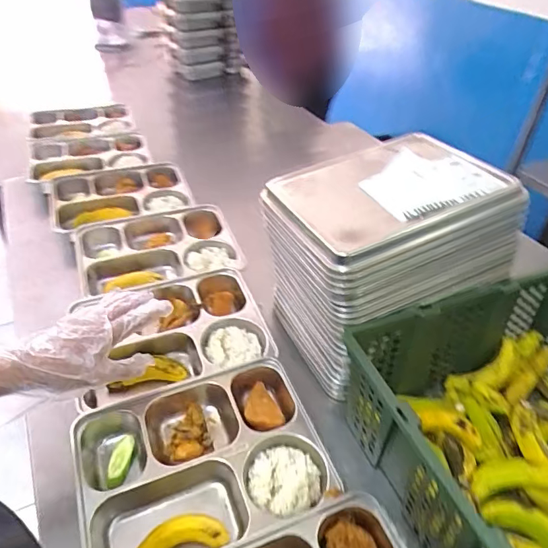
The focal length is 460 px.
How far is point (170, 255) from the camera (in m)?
0.84
